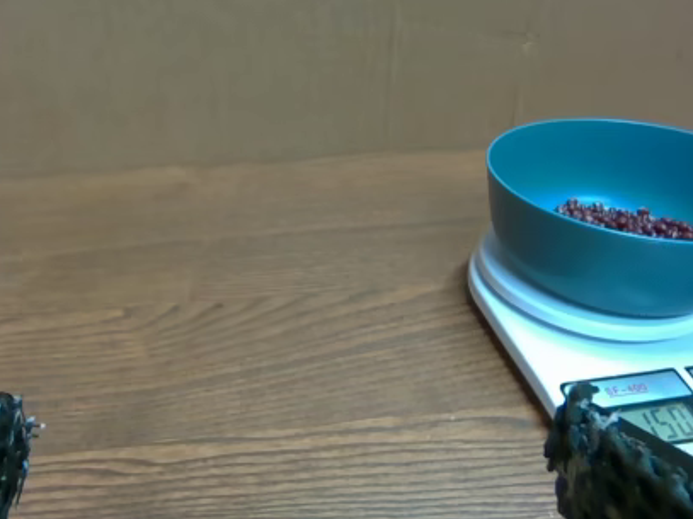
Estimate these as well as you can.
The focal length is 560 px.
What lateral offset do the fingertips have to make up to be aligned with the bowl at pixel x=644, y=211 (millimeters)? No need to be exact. right 249 millimetres
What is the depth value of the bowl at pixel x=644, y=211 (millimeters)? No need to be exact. approx. 393 millimetres
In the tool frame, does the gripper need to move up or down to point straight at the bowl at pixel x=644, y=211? down
